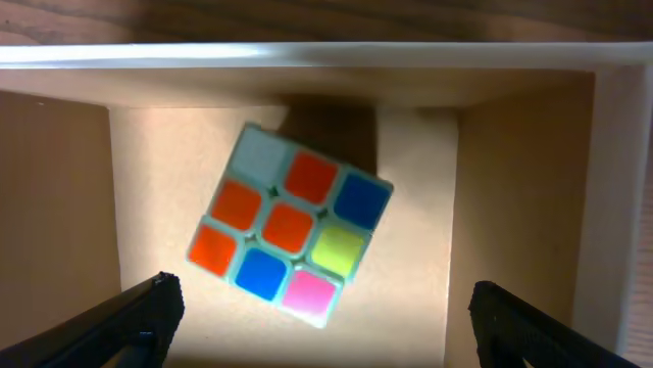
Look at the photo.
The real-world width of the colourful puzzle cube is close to 5.6cm.
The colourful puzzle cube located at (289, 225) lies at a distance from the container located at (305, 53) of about 6.0cm.
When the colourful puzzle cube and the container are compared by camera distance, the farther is the colourful puzzle cube.
